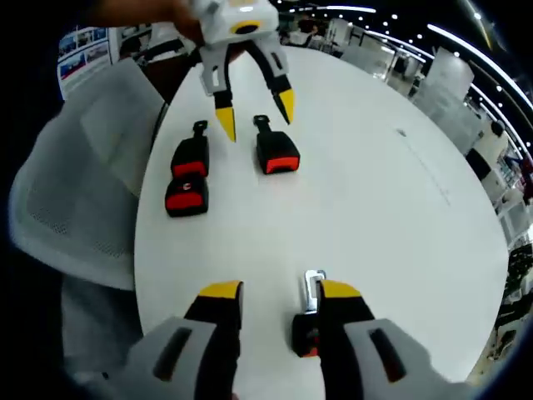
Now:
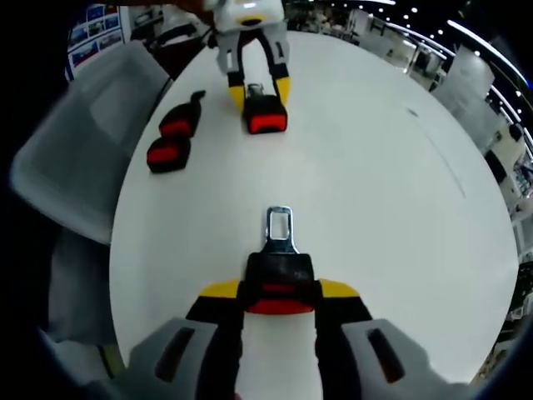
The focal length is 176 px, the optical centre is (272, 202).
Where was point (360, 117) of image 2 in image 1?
[357, 147]
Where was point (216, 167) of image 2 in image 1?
[238, 211]
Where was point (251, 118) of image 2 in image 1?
[267, 160]
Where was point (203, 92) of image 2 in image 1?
[205, 123]
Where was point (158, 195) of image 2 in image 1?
[183, 241]
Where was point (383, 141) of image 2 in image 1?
[379, 169]
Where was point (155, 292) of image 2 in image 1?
hidden
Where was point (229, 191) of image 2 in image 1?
[257, 235]
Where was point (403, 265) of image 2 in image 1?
[403, 279]
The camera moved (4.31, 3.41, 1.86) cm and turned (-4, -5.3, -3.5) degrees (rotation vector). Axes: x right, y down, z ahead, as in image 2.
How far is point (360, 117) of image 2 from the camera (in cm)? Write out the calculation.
Match in image 1: (357, 147)
Lens distortion: too large to triangulate
Depth: about 25.5 cm
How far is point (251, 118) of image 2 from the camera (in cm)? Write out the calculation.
Match in image 1: (267, 160)
Lens distortion: too large to triangulate
Depth: about 19.3 cm
